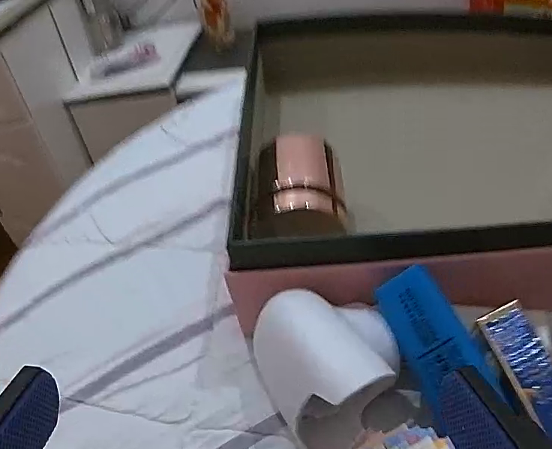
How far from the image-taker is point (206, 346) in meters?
0.202

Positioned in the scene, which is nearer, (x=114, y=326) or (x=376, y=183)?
(x=114, y=326)

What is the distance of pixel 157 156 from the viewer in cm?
31.6

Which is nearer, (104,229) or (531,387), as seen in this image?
(531,387)

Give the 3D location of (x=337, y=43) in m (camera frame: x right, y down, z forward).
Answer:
(0.050, -0.142, 0.342)

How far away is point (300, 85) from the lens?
13.94 inches

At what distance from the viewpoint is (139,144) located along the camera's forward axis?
0.330 meters

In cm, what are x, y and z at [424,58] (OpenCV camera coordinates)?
(12.1, -13.4, 34.5)

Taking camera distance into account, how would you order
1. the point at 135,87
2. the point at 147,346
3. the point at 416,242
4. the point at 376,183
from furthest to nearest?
the point at 135,87 → the point at 376,183 → the point at 147,346 → the point at 416,242

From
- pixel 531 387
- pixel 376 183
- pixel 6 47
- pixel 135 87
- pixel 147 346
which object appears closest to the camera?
pixel 531 387

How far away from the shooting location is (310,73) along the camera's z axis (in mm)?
356

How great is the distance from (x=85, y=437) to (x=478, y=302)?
0.592 feet

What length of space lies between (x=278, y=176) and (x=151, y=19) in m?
1.277

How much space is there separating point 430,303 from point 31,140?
1067 mm

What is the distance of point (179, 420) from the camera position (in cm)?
17.7

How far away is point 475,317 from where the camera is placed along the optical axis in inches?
7.02

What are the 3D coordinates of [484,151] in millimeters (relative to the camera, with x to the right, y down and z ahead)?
(136, -48, 277)

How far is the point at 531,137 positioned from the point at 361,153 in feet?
0.411

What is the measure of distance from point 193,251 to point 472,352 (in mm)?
153

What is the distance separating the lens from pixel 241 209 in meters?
0.188

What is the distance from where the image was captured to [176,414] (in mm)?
179

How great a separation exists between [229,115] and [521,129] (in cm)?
21.6

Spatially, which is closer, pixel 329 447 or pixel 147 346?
pixel 329 447
